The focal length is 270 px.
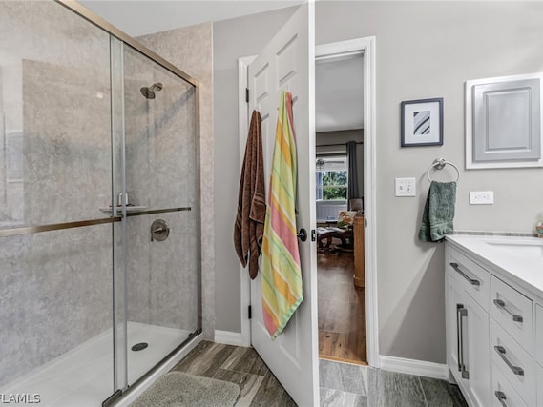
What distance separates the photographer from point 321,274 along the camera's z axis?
400cm

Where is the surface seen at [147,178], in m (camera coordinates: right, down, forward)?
(-0.86, -0.17, 1.91)

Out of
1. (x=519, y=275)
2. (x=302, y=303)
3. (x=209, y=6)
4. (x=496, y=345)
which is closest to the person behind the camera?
(x=519, y=275)

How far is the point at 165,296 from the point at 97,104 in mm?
1414

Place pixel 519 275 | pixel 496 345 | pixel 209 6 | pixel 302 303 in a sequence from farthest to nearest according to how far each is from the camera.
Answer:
pixel 209 6 > pixel 302 303 > pixel 496 345 > pixel 519 275

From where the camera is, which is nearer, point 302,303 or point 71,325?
point 302,303

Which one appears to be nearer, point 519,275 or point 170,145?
point 519,275

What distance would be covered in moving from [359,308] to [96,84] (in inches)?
115

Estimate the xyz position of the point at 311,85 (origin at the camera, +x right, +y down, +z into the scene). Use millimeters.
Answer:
(191, -560, 1287)

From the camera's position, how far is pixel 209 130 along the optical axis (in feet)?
7.08

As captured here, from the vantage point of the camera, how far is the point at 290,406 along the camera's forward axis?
147cm

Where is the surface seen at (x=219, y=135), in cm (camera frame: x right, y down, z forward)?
(-40, -53, 213)

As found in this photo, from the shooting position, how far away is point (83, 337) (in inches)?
75.3

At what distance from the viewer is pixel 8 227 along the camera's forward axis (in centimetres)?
156

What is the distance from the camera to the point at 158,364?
1.79m

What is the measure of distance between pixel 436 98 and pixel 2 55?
8.28ft

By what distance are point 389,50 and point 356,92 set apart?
243cm

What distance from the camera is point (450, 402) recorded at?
1.46 meters

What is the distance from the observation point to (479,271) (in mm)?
1195

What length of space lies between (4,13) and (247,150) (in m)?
1.55

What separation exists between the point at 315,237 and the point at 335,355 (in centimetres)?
110

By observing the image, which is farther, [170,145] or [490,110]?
[170,145]

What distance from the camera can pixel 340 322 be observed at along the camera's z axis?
2476 millimetres
